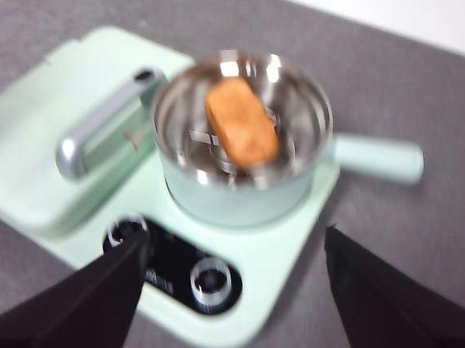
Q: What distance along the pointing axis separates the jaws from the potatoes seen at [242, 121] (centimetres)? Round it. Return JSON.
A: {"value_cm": 20}
